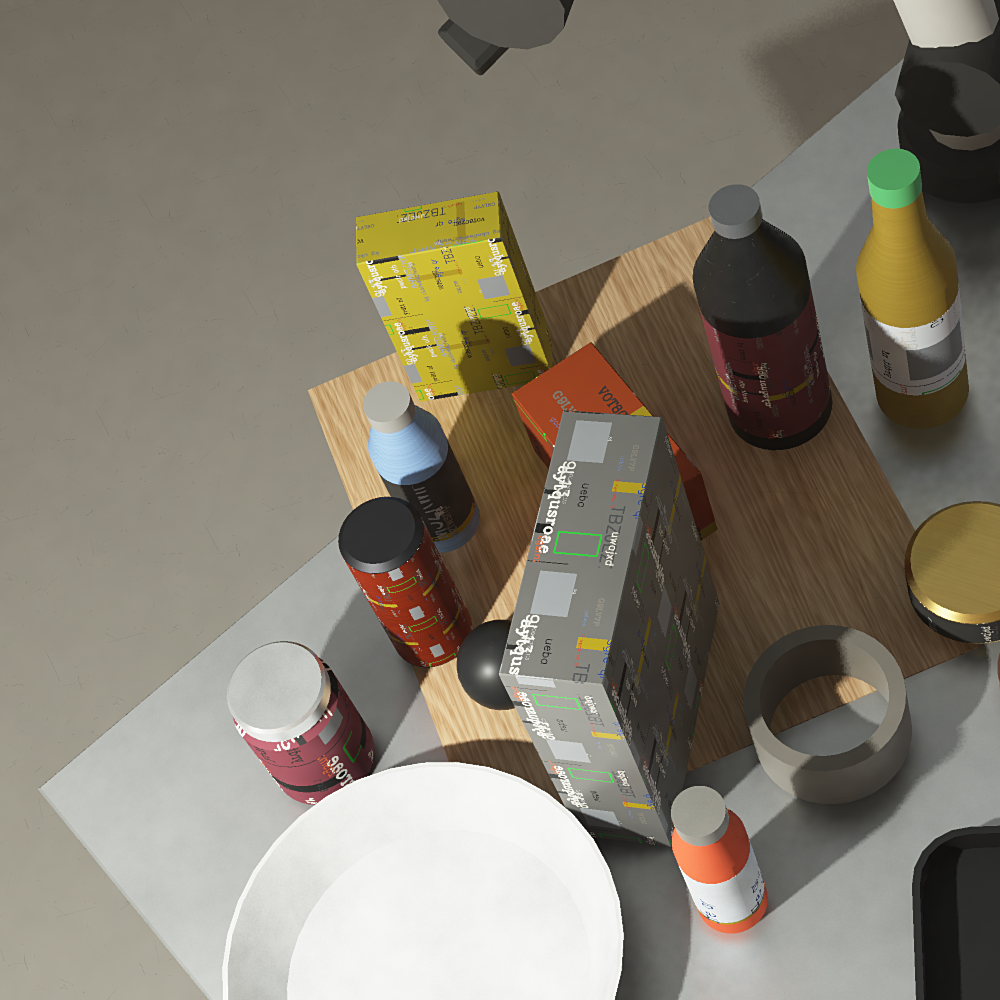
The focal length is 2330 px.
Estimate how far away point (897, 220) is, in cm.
134.6
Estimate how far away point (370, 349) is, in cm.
267.4
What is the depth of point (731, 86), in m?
2.753
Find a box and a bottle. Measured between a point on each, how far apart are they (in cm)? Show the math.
Box: pixel (454, 295), depth ≈ 150.4 cm
Bottle: pixel (910, 300), depth ≈ 139.0 cm
Offset in the image plane ≈ 27.5 cm
Depth offset = 150.4 - 139.0 = 11.4 cm
Straight-line distance = √(offset in the image plane² + depth offset²) = √(27.5² + 11.4²) = 29.8 cm
